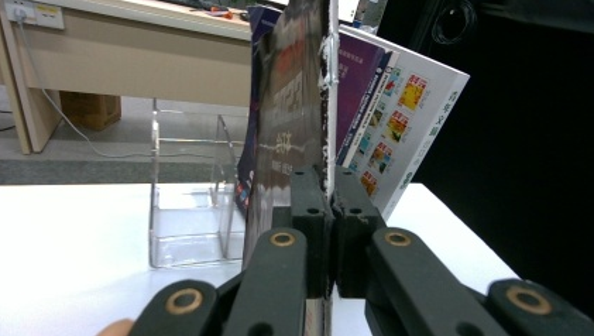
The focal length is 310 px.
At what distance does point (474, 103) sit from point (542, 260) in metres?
0.60

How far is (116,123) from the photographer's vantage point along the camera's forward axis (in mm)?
1849

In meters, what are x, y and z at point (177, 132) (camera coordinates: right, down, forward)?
(-0.157, -0.047, 0.398)

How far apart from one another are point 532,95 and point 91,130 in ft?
6.81

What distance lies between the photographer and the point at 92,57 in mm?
1291

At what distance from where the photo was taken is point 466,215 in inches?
47.60

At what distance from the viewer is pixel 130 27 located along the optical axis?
1274mm

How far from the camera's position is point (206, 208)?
1.411ft

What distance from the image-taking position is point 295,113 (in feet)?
0.50

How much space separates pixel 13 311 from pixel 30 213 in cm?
13.2

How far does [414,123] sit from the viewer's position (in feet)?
0.95

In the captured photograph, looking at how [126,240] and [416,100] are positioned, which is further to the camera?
[126,240]

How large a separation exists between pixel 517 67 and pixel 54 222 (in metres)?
1.35

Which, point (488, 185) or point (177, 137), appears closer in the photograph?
point (177, 137)

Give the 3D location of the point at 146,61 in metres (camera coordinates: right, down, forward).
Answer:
(-0.680, -0.480, 1.368)

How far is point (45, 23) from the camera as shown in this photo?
116.7cm

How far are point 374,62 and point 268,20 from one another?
0.15 metres

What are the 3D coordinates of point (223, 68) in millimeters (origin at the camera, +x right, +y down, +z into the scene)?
(-361, -489, 1502)

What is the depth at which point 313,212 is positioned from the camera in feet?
0.27

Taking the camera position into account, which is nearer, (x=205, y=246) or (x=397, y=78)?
(x=397, y=78)

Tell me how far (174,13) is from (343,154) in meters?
1.36

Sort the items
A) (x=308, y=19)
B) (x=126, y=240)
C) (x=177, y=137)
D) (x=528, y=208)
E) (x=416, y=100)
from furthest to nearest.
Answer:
1. (x=528, y=208)
2. (x=177, y=137)
3. (x=126, y=240)
4. (x=416, y=100)
5. (x=308, y=19)

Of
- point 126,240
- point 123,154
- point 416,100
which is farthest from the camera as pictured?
point 123,154
